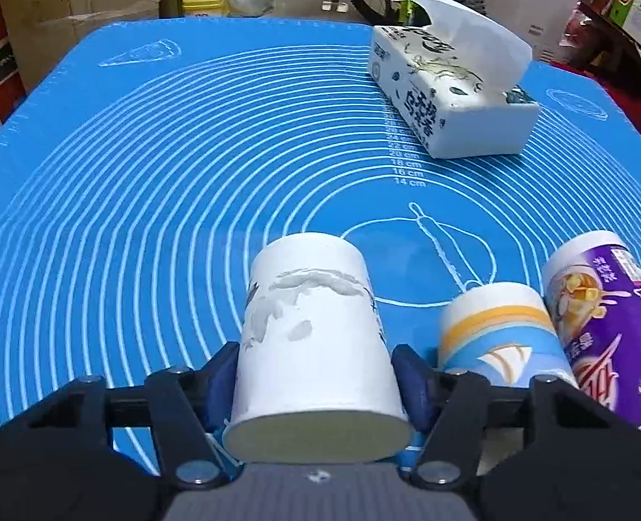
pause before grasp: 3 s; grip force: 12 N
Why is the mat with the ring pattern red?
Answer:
It isn't red; it's blue.
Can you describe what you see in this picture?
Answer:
Your black gripper is around an upside-down white paper cup on a blue mat with white rings, with two patterned cups to the right and a pack of tissues behind.
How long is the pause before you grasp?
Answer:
The pause before grasping is 3 seconds.
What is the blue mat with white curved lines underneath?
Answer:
The blue mat is under the paper cups and the tissue pack.
Tell me the distance from the viewpoint to point (401, 286). Report lengths in cm. Return JSON.
Answer:
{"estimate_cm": 21.7}
